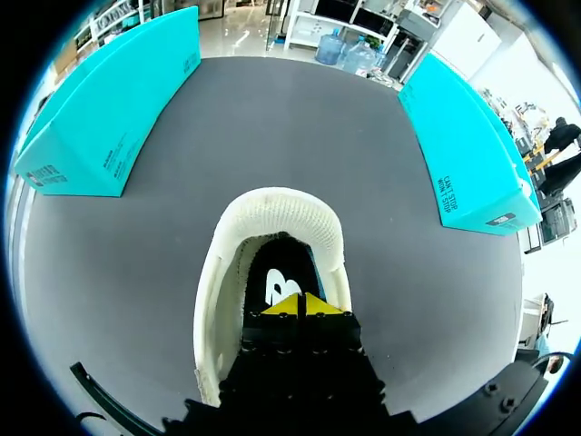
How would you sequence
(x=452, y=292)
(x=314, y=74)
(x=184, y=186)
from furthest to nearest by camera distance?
(x=314, y=74), (x=452, y=292), (x=184, y=186)

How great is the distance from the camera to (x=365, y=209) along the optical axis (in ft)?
0.657

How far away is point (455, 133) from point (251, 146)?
278mm

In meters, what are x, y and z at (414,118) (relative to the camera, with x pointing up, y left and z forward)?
(0.194, -0.206, 0.270)

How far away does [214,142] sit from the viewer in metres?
0.187

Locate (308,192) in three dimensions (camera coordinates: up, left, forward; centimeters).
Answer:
(3.2, -0.5, 19.2)

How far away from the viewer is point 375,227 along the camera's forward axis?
0.644ft

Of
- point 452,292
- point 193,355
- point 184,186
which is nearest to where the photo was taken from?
point 193,355

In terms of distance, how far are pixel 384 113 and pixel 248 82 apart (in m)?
0.232

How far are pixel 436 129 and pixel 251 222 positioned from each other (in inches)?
12.28

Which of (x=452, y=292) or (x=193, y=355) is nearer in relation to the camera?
(x=193, y=355)

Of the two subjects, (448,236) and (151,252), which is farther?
(448,236)

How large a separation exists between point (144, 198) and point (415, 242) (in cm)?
31.5

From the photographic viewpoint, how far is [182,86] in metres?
0.207

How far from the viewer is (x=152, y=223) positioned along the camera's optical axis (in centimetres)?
14.8

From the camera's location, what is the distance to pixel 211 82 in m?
0.219

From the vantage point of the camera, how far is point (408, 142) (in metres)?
0.260

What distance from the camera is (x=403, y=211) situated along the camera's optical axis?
0.697 ft

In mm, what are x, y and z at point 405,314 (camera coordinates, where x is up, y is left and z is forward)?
(-102, -114, 174)

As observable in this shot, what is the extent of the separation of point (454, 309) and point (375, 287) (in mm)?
158

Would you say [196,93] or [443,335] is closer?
[443,335]

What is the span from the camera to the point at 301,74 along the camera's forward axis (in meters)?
0.261

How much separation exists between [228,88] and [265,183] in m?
0.184
